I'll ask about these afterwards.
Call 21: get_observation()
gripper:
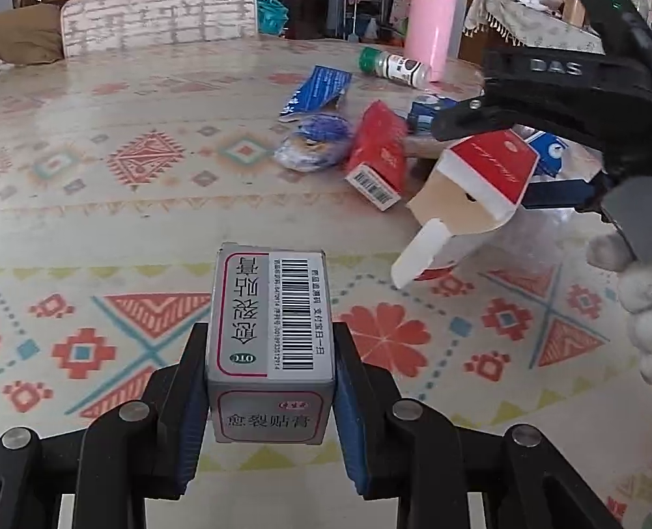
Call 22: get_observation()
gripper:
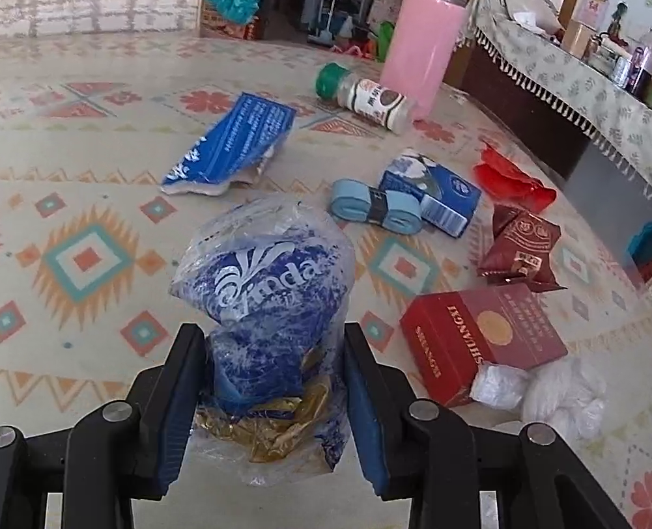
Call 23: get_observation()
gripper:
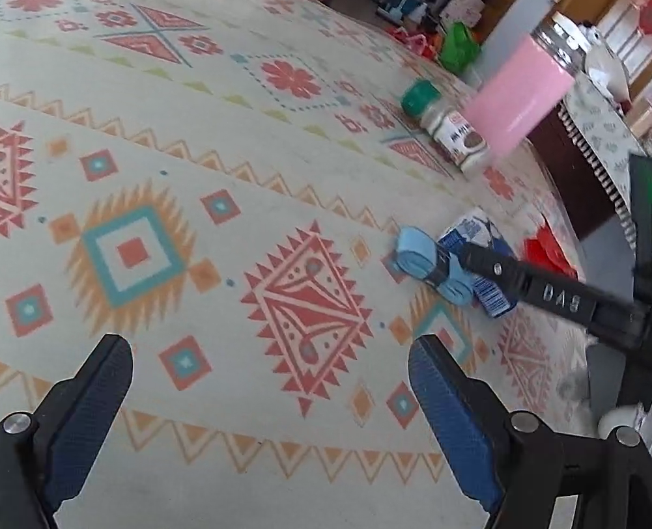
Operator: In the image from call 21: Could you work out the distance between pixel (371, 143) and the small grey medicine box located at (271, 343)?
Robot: 235 mm.
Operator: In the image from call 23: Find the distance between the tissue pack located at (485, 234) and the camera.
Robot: 278 mm.
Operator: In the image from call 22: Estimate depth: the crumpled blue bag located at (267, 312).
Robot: 98 mm.
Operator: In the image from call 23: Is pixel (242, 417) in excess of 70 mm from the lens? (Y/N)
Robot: Y.
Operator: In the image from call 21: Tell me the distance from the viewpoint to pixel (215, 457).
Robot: 158 mm.
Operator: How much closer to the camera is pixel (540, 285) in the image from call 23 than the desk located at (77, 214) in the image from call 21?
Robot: 66 mm.
